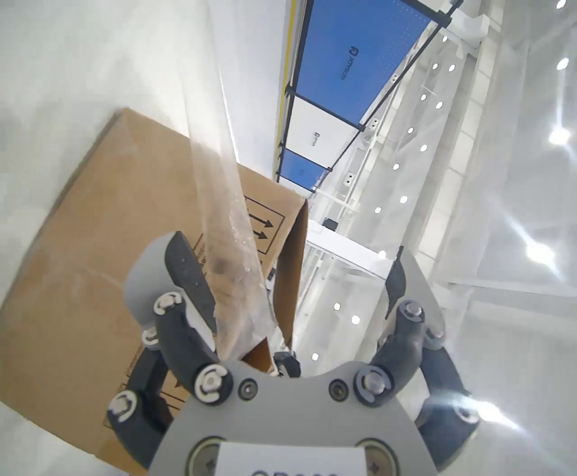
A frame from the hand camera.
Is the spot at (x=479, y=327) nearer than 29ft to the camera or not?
Yes.
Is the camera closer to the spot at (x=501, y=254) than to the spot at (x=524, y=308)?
No.
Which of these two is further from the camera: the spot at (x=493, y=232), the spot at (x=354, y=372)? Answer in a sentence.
Looking at the spot at (x=493, y=232) and the spot at (x=354, y=372), the one further back is the spot at (x=493, y=232).
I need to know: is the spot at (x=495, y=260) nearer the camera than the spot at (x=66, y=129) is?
No.
